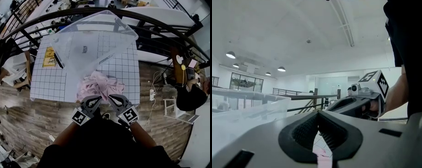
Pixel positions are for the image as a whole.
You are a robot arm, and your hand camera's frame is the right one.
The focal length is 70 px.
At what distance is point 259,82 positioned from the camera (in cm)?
574.6

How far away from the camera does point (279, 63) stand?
550.9 cm

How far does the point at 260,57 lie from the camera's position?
4294 mm

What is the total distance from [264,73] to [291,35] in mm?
5075

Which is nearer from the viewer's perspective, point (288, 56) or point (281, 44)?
point (281, 44)

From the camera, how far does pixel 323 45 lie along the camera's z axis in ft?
11.403

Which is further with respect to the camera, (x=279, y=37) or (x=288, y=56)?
(x=288, y=56)

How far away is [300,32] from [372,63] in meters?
3.576

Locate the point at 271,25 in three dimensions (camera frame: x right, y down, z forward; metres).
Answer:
(-1.970, -2.465, 2.000)

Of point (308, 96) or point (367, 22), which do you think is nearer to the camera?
point (308, 96)

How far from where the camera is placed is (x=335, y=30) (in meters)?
2.336

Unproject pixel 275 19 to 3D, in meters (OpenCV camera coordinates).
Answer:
(-1.642, -2.479, 1.775)

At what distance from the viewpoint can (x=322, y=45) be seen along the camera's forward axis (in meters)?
3.433

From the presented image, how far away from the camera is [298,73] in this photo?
4.829m

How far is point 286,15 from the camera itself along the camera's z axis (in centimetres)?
165.3

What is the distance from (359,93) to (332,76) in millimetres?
5275

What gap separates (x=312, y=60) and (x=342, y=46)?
2034 millimetres
